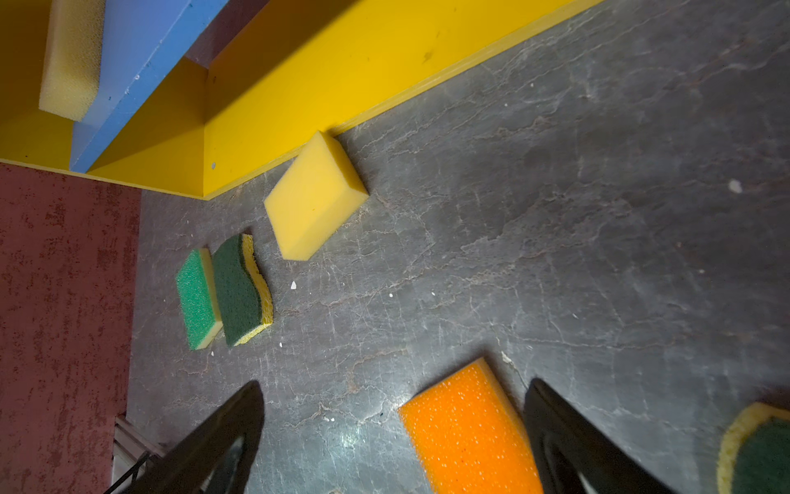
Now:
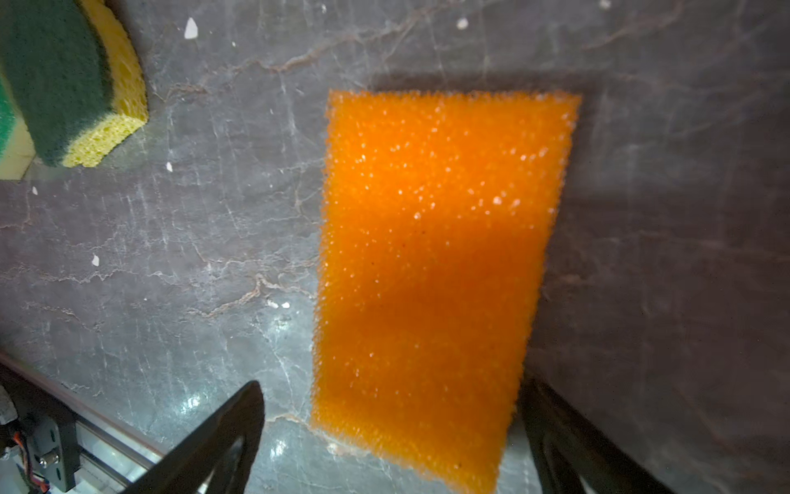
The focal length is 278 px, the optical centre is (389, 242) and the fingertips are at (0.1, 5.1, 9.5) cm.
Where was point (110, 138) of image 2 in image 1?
[256, 332]
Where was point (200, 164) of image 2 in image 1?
[295, 344]
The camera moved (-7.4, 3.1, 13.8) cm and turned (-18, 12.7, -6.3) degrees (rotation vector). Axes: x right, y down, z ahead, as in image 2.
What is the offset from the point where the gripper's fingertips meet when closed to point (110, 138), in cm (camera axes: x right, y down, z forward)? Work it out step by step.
Match in image 1: (256, 332)
Lens distortion: small, but non-square pixels can throw off triangulation
Depth by eye ≈ 14.9 cm
Right of the camera ≈ -15.1 cm
Down from the camera ≈ -5.2 cm
Offset = (right, down, depth) - fingertips = (-15.1, -5.2, 14.9) - (0.1, 5.1, 9.5) = (-15.2, -10.3, 5.4) cm
Between the fingers? no
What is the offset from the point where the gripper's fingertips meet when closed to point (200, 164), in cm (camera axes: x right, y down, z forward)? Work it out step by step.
Match in image 1: (295, 344)
Lens distortion: small, but non-square pixels can throw off triangulation
Depth by eye ≈ 13.9 cm
Right of the camera ≈ -9.5 cm
Down from the camera ≈ -3.6 cm
Offset = (right, down, depth) - fingertips = (-9.5, -3.6, 13.9) - (0.1, 5.1, 9.5) = (-9.6, -8.7, 4.4) cm
Between the fingers? no
